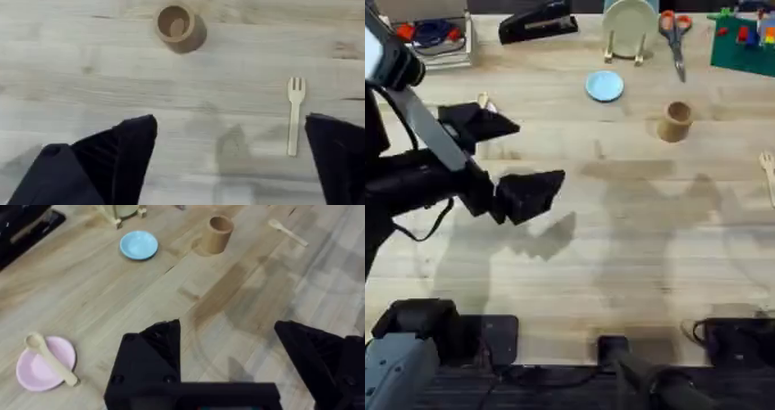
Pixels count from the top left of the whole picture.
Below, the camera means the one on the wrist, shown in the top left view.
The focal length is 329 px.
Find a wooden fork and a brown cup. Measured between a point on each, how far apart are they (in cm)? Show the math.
Wooden fork: pixel (294, 113), depth ≈ 47.1 cm
Brown cup: pixel (177, 27), depth ≈ 46.8 cm
Gap in the image plane ≈ 20.7 cm
Depth gap = 47.1 - 46.8 = 0.3 cm
Straight-line distance = √(gap in the image plane² + depth gap²) = √(20.7² + 0.3²) = 20.7 cm
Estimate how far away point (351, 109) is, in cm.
47.0
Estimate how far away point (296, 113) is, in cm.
47.0
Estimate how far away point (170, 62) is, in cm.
49.1
